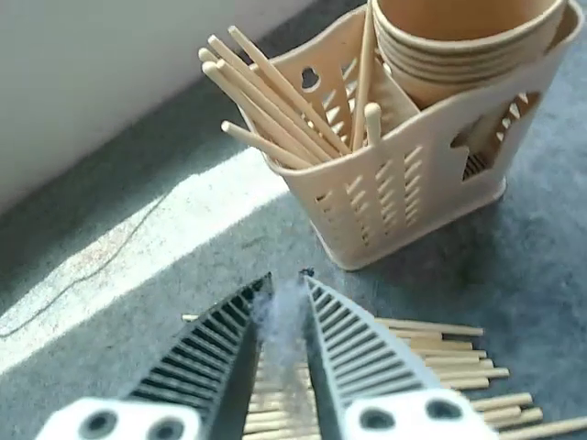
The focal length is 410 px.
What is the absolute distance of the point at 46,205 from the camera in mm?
439

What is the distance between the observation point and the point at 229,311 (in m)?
0.12

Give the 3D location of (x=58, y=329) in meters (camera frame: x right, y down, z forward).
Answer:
(-0.211, 0.098, 0.372)

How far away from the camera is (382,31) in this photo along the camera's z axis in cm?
18.6

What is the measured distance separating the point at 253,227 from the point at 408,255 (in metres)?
0.13

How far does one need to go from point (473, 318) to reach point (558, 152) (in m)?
0.14

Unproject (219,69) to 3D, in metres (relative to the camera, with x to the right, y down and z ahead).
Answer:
(-0.033, -0.067, 0.184)

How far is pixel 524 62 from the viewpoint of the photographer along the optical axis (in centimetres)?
16.5

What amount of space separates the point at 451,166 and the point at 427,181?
1.5 cm

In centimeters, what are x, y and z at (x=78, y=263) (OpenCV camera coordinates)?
(-20.4, 4.1, 39.5)

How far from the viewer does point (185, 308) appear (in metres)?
0.34

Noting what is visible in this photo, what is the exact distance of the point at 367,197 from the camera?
8.70 inches

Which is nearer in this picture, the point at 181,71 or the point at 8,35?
the point at 8,35

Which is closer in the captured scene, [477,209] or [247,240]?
[477,209]

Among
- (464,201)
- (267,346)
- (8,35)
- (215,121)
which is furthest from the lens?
(215,121)

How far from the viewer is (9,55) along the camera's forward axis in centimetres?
33.9

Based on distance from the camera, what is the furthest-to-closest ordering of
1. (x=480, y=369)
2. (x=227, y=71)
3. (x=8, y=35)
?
(x=8, y=35) → (x=480, y=369) → (x=227, y=71)

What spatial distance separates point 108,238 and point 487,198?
0.33 metres

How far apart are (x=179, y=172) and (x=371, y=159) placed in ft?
0.86

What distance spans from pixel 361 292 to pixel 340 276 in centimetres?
2.0

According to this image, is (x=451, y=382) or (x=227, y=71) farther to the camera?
(x=451, y=382)

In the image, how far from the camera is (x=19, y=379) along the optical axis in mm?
364

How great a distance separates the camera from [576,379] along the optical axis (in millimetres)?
246
